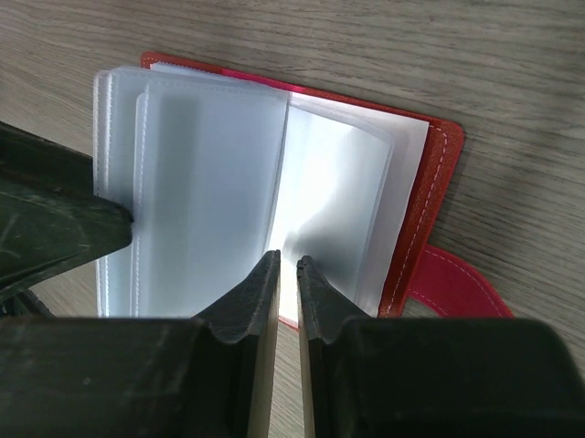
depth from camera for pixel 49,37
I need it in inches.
9 inches.
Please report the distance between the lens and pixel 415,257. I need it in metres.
0.12 metres.
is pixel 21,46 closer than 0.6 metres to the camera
Yes.
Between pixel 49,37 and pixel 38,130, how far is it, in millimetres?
77 millimetres.
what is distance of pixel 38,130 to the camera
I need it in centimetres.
28 centimetres.
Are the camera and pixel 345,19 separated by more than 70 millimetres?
Yes.
